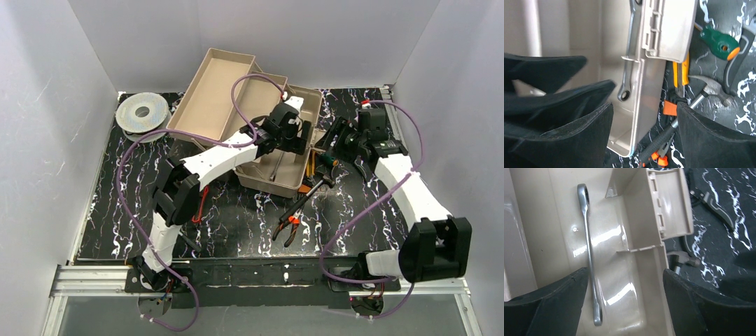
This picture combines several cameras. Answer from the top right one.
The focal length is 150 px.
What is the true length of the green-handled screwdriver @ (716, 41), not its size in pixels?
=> 6.0 centimetres end to end.
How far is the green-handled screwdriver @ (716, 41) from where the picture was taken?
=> Estimated at 21.5 centimetres.
